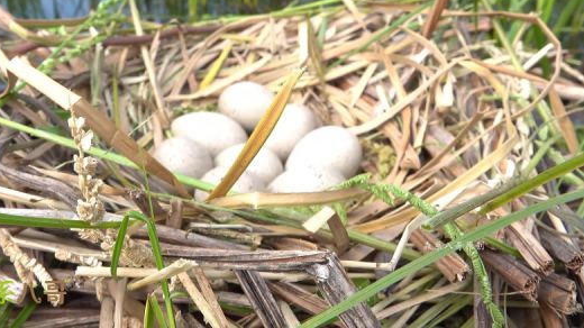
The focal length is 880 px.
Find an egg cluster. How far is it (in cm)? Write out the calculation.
Pixel: (277, 156)
Opposite edges: (156, 147), (361, 156)
Apparent size = sqrt((361 - 156)^2 + (156 - 147)^2) = 205 px
Actual size ≈ 12.7 cm
Distance = focal length * actual size / apparent size = 880 * 12.7 / 205 = 54.5 cm
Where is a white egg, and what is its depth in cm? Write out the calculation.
Pixel: (306, 181)
Opposite edges: (270, 184), (343, 176)
Apparent size = sqrt((343 - 270)^2 + (184 - 176)^2) = 73 px
Actual size ≈ 4.2 cm
Distance = focal length * actual size / apparent size = 880 * 4.2 / 73 = 50.6 cm
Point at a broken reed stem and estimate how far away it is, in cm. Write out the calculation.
Pixel: (446, 262)
Opposite edges: (412, 233), (465, 279)
Apparent size = sqrt((465 - 412)^2 + (279 - 233)^2) = 70 px
Actual size ≈ 3.0 cm
Distance = focal length * actual size / apparent size = 880 * 3.0 / 70 = 37.7 cm
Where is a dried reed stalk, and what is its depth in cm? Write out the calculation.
Pixel: (513, 273)
Opposite edges: (482, 251), (537, 291)
Apparent size = sqrt((537 - 482)^2 + (291 - 251)^2) = 68 px
Actual size ≈ 2.9 cm
Distance = focal length * actual size / apparent size = 880 * 2.9 / 68 = 37.5 cm
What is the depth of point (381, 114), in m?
0.577
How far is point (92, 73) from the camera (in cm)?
58.1
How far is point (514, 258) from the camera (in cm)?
38.2
